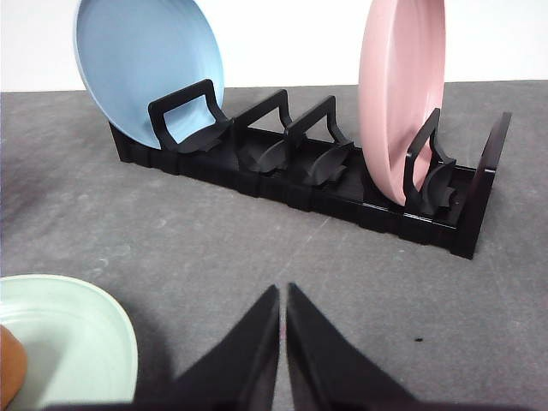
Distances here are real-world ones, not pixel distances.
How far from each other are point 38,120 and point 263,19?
0.395 meters

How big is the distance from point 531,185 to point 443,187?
10.6 cm

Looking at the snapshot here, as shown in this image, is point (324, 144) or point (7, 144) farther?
point (7, 144)

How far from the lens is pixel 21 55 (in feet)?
2.361

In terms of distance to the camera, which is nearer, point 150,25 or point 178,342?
point 178,342

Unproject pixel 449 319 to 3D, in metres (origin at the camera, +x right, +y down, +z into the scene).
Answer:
(0.111, 0.077, 0.258)

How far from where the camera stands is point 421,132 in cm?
32.1

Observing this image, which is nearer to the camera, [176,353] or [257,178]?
[176,353]

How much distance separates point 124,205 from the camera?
393 millimetres

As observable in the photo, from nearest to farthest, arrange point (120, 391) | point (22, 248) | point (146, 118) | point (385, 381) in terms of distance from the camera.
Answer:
point (385, 381) < point (120, 391) < point (22, 248) < point (146, 118)

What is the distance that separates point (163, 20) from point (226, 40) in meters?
0.221

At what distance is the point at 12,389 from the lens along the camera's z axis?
20.9cm

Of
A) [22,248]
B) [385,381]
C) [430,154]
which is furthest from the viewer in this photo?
[430,154]

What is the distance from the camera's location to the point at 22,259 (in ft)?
1.084

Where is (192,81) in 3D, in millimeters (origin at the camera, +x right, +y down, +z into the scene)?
(-115, -159, 501)

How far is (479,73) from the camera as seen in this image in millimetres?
662

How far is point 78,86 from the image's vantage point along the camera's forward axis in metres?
0.744

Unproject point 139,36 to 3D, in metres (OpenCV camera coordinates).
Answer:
(-0.163, -0.193, 0.446)

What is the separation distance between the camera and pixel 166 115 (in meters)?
0.461

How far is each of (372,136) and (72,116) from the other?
0.540 meters

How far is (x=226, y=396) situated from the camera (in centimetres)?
6.8

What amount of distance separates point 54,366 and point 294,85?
587 mm

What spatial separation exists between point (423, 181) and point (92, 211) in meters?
0.321
